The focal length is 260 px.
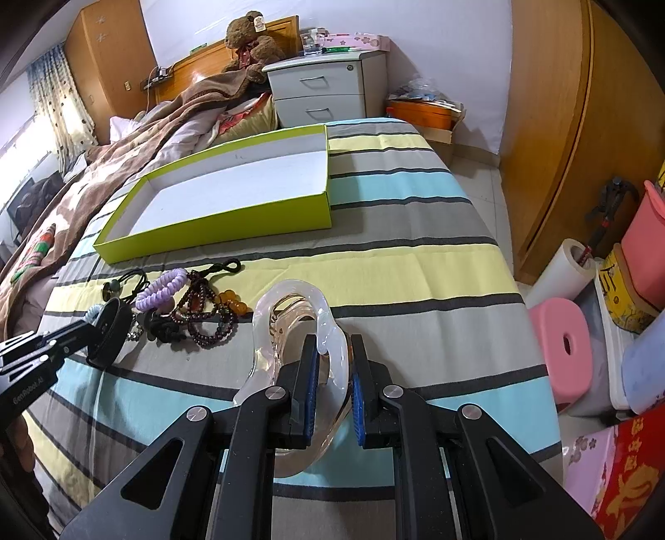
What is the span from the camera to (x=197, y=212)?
0.784 feet

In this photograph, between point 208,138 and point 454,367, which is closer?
point 454,367

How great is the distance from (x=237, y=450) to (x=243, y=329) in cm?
10.7

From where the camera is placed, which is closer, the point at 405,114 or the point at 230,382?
the point at 230,382

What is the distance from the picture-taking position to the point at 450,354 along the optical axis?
4.95 inches

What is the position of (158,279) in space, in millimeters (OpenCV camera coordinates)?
(-134, 0, 167)

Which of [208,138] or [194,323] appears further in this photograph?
[208,138]

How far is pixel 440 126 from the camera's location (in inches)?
35.55

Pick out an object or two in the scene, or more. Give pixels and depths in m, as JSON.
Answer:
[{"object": "striped cloth", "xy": [415, 266], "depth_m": 0.164}]

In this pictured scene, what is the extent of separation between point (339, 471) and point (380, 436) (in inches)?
2.35

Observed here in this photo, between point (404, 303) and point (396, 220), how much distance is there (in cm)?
7.4

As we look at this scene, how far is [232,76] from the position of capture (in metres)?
0.844

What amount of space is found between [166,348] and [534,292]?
34.16 inches

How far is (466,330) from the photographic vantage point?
5.20 inches

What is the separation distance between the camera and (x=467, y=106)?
92.3 cm

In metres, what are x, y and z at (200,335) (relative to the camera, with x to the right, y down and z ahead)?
(-0.085, 0.037, 0.150)

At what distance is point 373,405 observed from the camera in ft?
0.237

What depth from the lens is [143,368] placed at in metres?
0.142
